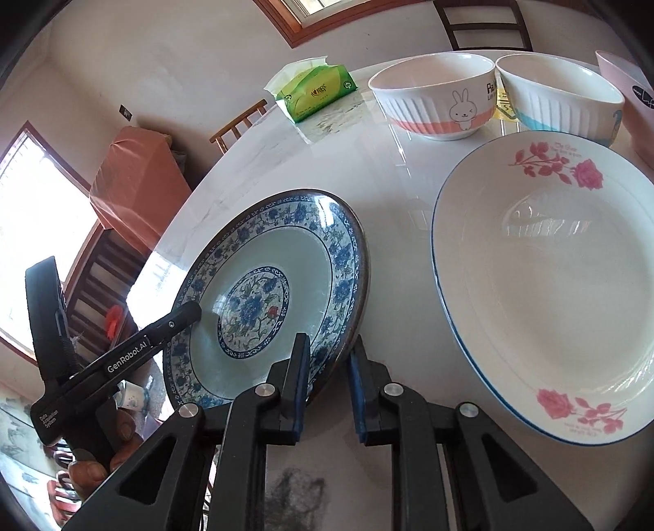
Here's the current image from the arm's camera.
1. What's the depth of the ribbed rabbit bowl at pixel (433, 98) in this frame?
Estimated at 5.1 inches.
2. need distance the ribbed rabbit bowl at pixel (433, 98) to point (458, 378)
Around 6.8 inches.
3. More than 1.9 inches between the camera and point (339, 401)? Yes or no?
yes
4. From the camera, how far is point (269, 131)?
About 17.8 inches from the camera.
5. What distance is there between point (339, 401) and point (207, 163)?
roughly 93.7 inches
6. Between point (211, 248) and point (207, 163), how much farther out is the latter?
by 67.4 inches
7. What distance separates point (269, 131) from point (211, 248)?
Roughly 14.1 inches in a straight line.
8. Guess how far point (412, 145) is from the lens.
About 7.7 inches from the camera.
